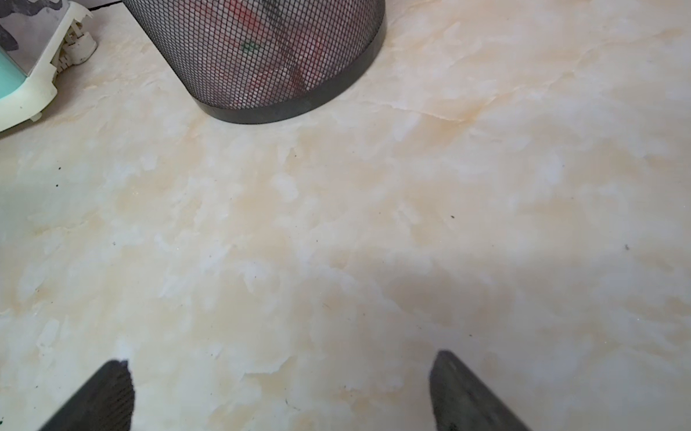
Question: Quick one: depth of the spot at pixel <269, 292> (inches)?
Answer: About 8.9 inches from the camera.

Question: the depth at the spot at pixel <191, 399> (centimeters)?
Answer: About 20.7 centimeters from the camera.

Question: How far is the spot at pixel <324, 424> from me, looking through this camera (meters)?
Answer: Maybe 0.193 meters.

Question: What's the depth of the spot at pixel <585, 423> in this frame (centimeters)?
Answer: I'd say 18.1 centimeters.

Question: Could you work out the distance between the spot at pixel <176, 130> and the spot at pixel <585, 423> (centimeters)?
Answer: They're about 30.5 centimeters apart.

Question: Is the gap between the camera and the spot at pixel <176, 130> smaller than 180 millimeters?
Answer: No.

